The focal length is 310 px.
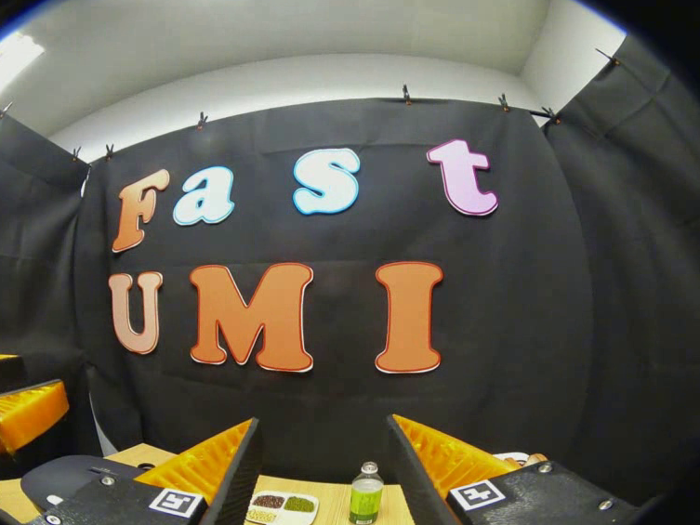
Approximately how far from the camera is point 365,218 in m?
0.77

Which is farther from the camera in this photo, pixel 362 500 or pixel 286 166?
pixel 286 166

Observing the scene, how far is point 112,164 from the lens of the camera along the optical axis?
2.799 feet

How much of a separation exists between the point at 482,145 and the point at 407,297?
61.8 centimetres

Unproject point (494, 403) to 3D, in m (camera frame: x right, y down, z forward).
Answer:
(0.383, 0.392, 0.614)

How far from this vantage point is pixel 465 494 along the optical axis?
5.9 cm

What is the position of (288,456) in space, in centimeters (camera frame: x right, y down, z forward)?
(-14.9, 58.5, 61.9)

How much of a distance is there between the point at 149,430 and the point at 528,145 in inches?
66.62

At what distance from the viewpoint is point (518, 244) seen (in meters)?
0.73

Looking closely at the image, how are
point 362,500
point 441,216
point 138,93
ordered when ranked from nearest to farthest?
point 362,500 < point 441,216 < point 138,93

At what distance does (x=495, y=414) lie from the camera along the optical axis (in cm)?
60.4

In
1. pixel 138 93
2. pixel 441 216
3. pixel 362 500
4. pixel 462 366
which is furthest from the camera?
pixel 138 93

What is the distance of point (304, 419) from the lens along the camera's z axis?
0.65 metres

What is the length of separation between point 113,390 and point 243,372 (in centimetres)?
52.6

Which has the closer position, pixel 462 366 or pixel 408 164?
pixel 462 366

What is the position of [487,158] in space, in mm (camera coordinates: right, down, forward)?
(439, -377, 814)

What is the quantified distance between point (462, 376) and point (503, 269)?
330 mm

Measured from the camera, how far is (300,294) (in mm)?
727

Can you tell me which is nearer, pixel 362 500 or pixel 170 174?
pixel 362 500

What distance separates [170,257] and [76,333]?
19.03 inches

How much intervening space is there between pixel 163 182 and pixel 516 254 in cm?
110.9

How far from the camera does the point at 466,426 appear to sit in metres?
0.60

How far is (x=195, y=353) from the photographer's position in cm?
70.0
